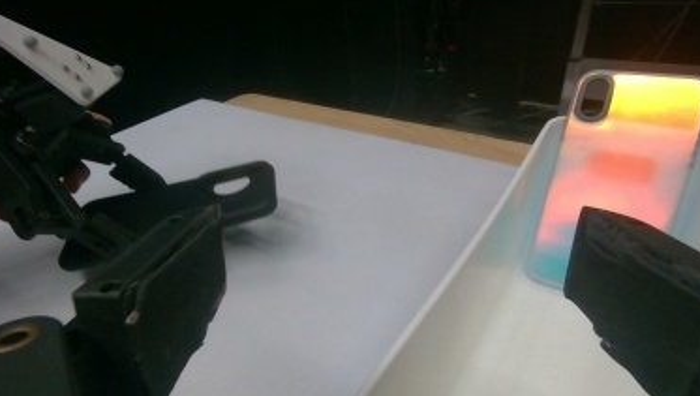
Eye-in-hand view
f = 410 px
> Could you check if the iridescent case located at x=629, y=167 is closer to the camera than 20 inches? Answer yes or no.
Yes
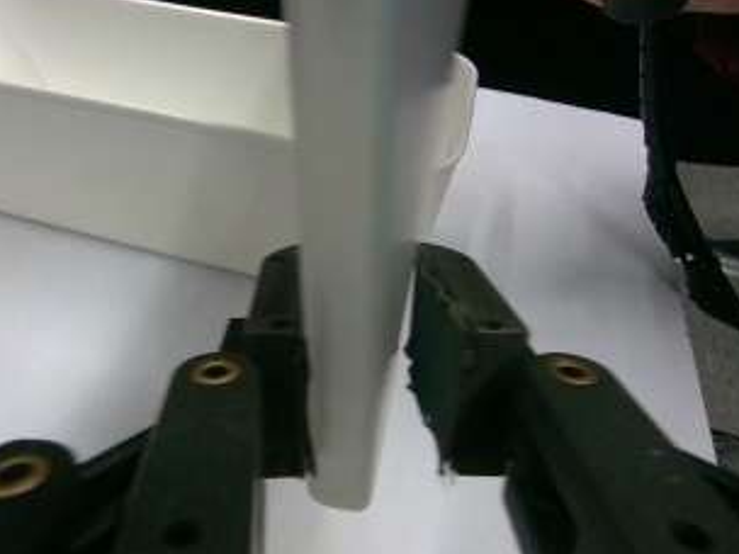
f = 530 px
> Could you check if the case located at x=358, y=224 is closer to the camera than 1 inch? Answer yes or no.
No
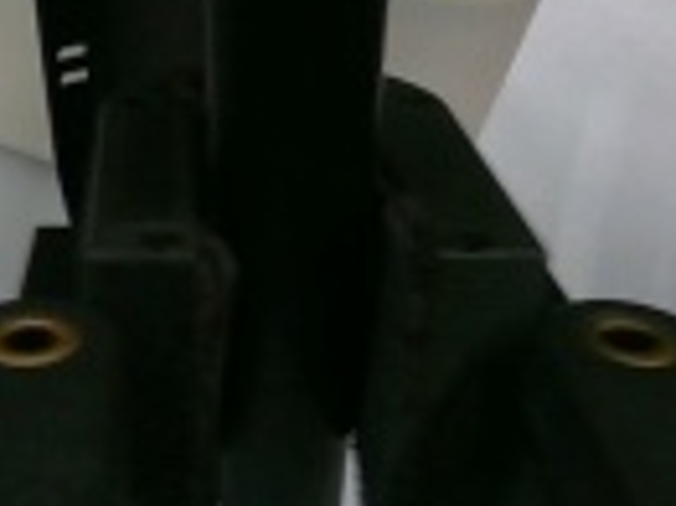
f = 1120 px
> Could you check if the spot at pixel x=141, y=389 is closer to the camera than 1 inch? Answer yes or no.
No
